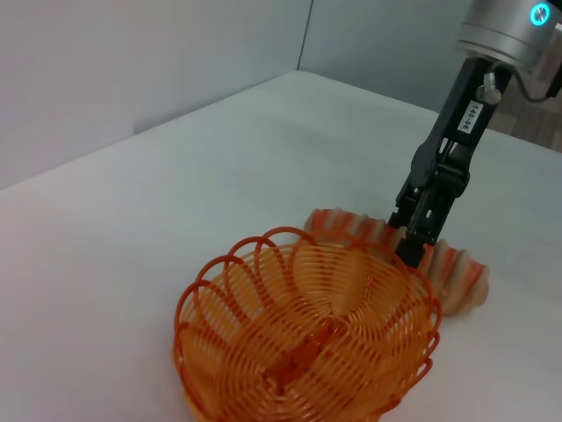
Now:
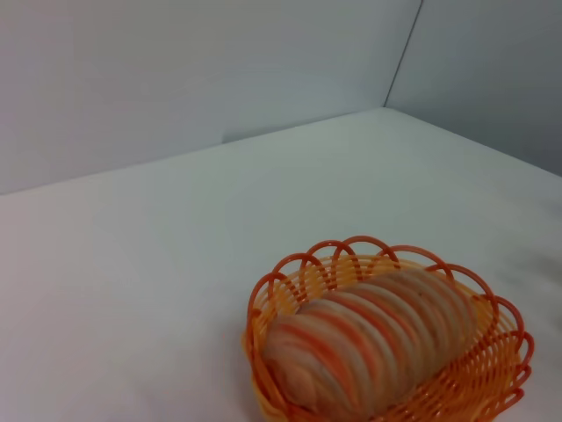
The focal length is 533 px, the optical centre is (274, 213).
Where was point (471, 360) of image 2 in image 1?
[391, 328]
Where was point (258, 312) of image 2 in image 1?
[186, 324]
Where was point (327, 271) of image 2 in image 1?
[251, 266]
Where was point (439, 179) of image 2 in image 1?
[354, 143]
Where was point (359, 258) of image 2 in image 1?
[280, 248]
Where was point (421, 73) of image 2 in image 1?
[328, 33]
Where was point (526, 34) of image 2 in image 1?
out of view
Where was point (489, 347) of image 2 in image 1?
[405, 315]
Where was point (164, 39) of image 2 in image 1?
[54, 41]
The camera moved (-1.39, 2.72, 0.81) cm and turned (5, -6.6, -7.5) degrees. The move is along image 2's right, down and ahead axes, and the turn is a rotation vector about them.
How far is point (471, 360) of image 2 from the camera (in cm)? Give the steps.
Same point in image 1: (391, 328)
Lens distortion: small
Without the rotation = (391, 328) rotated by (-5, 6.6, 7.5) degrees = (441, 402)
Disparity in y = 402 − 360 = 42 px
Pixels from centre = 402 − 213 = 189 px
Depth = (focal length × move down − pixels from centre × move ahead) ÷ disparity = (533 × 2.72 − 189 × 0.81) ÷ 42 = (1449.76 − 153.09) ÷ 42 = 1296.67 ÷ 42 = 30.9 cm
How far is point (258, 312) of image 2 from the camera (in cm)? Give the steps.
Same point in image 1: (186, 324)
Lens distortion: small
Without the rotation = (186, 324) rotated by (-5, 6.6, 7.5) degrees = (230, 363)
Disparity in y = 363 − 312 = 51 px
Pixels from centre = 363 − 213 = 150 px
Depth = (focal length × move down − pixels from centre × move ahead) ÷ disparity = (533 × 2.72 − 150 × 0.81) ÷ 51 = (1449.76 − 121.5) ÷ 51 = 1328.26 ÷ 51 = 26.0 cm
